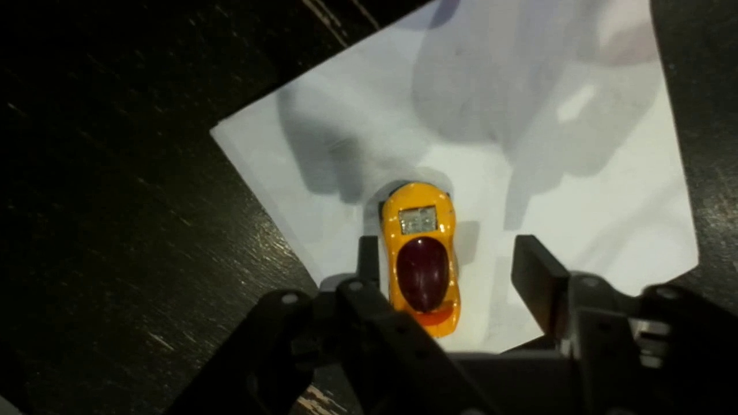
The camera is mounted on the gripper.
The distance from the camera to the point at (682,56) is 16.5 cm.
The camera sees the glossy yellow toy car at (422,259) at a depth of 17.3 cm.
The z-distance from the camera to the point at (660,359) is 11.6 cm.
